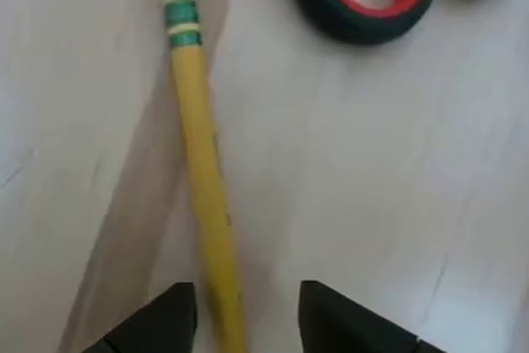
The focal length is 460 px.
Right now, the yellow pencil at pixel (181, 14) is 6.5 centimetres from the gripper tips.
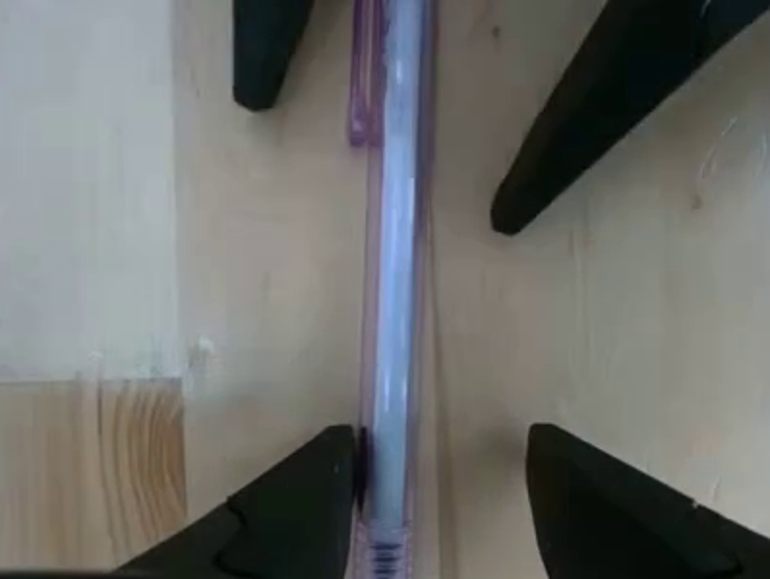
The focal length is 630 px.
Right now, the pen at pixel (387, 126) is 5.8 centimetres from the gripper tips.
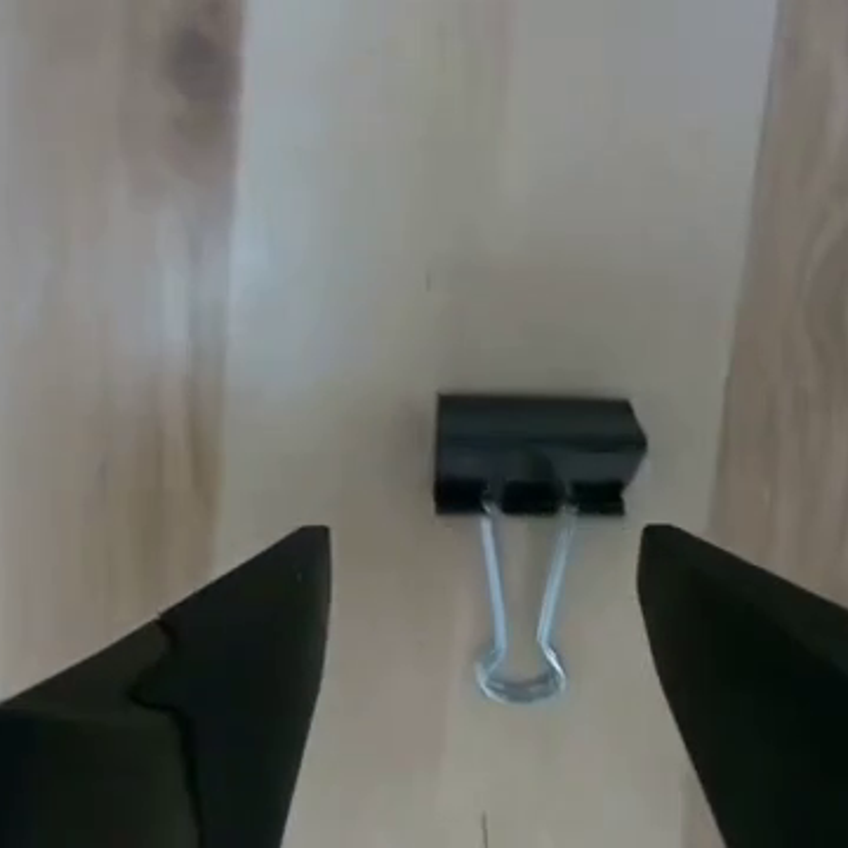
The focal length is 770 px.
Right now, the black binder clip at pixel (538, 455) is 2.4 centimetres from the gripper tips.
